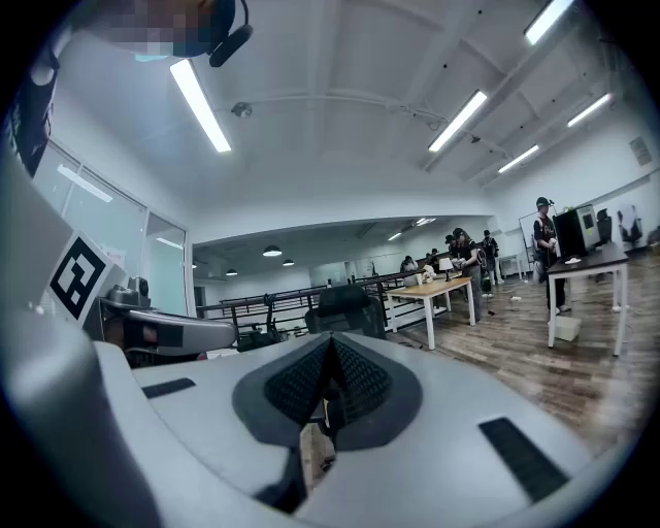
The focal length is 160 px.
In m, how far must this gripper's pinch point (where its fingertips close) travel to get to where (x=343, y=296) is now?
0.922

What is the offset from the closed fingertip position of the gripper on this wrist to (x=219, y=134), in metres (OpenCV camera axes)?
(-1.315, -1.513, 1.165)

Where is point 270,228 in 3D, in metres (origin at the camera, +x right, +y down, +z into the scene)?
(-1.080, -0.549, 2.576)

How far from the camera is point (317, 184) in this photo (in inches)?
110.12

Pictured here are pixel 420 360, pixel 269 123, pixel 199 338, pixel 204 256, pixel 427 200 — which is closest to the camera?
pixel 420 360

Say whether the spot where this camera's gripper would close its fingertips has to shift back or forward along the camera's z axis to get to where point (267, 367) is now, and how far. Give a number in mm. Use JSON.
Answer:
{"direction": "back", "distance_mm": 44}

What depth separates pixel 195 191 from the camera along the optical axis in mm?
2331

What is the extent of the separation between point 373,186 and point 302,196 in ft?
4.922

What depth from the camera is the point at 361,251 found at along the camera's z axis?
5.221 meters

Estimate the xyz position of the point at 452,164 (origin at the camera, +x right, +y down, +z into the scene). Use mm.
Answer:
(3142, -2517, 3121)

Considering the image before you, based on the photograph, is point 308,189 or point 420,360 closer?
point 420,360

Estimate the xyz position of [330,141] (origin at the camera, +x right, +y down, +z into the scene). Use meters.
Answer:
(-0.045, -2.307, 2.614)

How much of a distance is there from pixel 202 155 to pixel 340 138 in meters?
2.571

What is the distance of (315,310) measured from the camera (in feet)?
3.212

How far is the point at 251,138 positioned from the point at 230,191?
1.022 meters

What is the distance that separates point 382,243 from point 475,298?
146.42 inches

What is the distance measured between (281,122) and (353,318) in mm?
2947

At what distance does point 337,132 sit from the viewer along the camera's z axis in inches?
94.94

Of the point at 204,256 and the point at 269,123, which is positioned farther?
the point at 204,256

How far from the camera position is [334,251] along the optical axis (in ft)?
16.734

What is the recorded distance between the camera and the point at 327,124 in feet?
7.282

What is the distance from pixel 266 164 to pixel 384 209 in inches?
99.30

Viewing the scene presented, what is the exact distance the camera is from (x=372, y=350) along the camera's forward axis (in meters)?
0.081

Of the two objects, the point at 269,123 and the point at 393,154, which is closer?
the point at 269,123

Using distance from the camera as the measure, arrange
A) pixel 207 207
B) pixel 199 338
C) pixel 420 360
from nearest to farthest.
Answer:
pixel 420 360 → pixel 199 338 → pixel 207 207

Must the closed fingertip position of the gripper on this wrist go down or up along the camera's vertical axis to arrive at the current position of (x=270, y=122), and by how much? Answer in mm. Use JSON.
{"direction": "up", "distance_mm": 2252}

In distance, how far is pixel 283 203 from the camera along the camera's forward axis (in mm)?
2648
